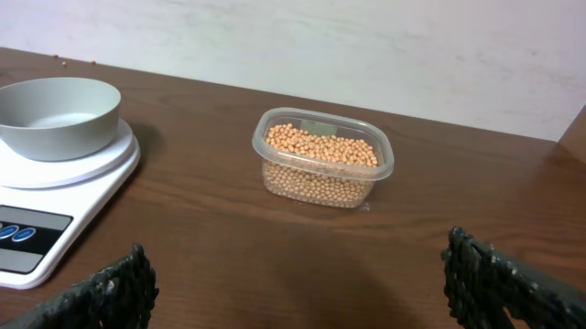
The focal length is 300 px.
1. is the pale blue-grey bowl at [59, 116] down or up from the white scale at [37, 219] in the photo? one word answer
Up.
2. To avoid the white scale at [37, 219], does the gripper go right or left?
Right.
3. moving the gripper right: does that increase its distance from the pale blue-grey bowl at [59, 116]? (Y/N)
Y.
